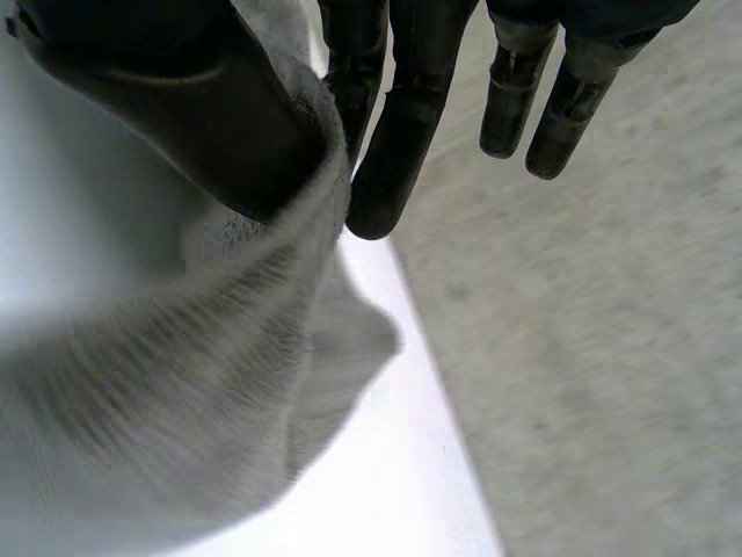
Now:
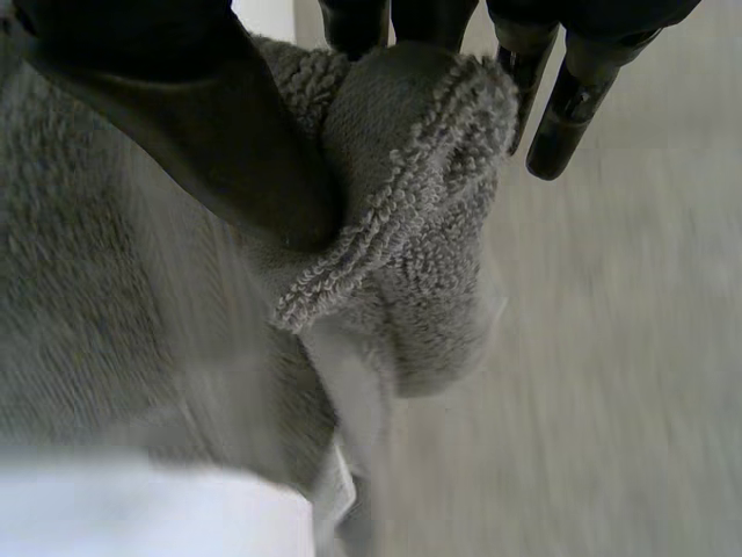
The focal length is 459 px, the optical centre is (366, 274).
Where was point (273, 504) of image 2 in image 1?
[442, 481]
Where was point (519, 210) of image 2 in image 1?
[595, 126]
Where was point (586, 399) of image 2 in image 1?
[736, 291]
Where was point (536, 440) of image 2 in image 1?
[693, 348]
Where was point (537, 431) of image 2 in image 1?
[691, 339]
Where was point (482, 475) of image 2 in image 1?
[646, 400]
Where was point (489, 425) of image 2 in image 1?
[636, 347]
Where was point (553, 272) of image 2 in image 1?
[653, 174]
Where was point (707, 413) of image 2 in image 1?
out of view
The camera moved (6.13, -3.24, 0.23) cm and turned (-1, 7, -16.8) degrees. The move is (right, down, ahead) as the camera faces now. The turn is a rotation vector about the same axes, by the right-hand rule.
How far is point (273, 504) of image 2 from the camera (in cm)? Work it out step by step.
Same point in image 1: (442, 481)
Lens distortion: small
With the camera's turn undone = (442, 481) rotated by (1, -7, 16.8) degrees = (325, 475)
Disparity in x = 325 − 273 = 52 px
Pixels from centre = 325 − 366 = -41 px
Depth = (focal length × move right − pixels from centre × move ahead) / disparity = (459 × 6.13 − (-41) × 0.23) / 52 = (2813.67 − (-9.43)) / 52 = 2823.1 / 52 = 54.3 cm
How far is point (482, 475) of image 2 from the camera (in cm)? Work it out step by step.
Same point in image 1: (646, 400)
Lens distortion: small
With the camera's turn undone = (646, 400) rotated by (1, -7, 16.8) degrees = (531, 447)
Disparity in x = 531 − 482 = 49 px
Pixels from centre = 531 − 366 = 165 px
Depth = (focal length × move right − pixels from centre × move ahead) / disparity = (459 × 6.13 − 165 × 0.23) / 49 = (2813.67 − 37.95) / 49 = 2775.72 / 49 = 56.6 cm
